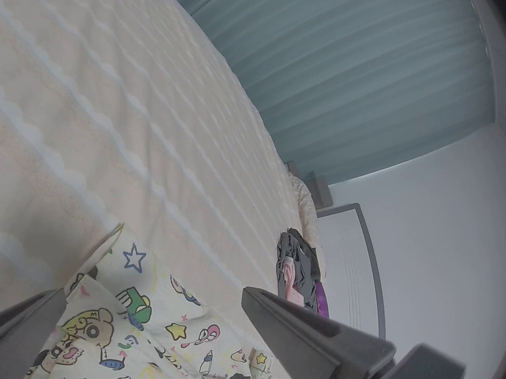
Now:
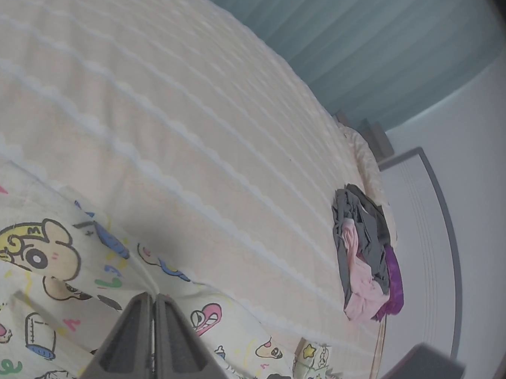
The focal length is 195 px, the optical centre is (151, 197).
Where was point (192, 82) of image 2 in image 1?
[200, 133]
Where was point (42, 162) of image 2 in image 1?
[99, 194]
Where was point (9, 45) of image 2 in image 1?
[59, 48]
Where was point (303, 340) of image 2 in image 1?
[254, 350]
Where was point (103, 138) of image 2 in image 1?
[144, 178]
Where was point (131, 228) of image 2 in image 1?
[162, 259]
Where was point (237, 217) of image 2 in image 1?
[220, 252]
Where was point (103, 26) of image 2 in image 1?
[139, 57]
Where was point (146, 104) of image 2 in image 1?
[171, 150]
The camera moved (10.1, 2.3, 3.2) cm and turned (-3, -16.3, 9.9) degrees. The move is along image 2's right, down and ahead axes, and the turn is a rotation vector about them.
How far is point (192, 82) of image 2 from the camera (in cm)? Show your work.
Match in image 1: (200, 133)
Lens distortion: too large to triangulate
Depth ≈ 29.1 cm
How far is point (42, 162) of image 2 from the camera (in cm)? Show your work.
Match in image 1: (99, 194)
Lens distortion: too large to triangulate
Depth ≈ 15.9 cm
